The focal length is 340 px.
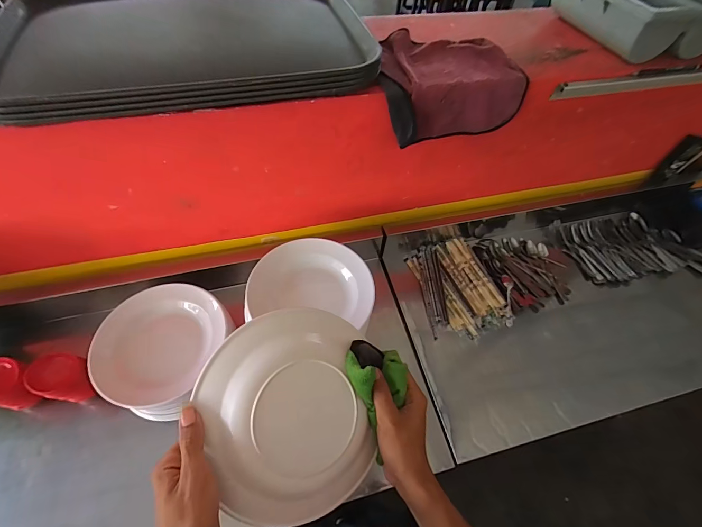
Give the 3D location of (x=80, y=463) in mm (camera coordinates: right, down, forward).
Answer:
(-460, 340, 572)

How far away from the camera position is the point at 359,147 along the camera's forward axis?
61.7 centimetres

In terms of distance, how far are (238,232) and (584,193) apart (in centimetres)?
90.6

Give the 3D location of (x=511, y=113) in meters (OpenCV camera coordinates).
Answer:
(0.294, -0.275, 0.617)

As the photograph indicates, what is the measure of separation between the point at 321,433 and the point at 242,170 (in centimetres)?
43.9

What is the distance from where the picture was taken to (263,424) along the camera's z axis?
329 mm

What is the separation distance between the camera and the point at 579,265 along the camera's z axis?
898mm

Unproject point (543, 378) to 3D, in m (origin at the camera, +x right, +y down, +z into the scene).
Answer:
(0.406, 0.242, 0.712)

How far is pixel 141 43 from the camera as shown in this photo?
1.787 feet

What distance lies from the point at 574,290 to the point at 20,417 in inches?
47.60

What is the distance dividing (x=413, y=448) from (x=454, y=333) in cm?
44.6

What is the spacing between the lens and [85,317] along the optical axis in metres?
0.853

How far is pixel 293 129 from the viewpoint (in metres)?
0.552

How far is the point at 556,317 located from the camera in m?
0.821

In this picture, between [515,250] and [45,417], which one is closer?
[45,417]

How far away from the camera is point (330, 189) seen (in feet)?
2.224

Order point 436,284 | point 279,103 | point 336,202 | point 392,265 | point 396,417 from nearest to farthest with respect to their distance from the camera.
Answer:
point 396,417 < point 279,103 < point 336,202 < point 436,284 < point 392,265

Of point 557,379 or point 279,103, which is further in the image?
point 557,379

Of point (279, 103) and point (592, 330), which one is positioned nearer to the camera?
point (279, 103)

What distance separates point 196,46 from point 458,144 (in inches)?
20.31

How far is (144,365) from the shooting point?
605mm

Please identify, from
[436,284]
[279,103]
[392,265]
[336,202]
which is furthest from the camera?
[392,265]

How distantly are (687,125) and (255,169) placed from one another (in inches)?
39.55
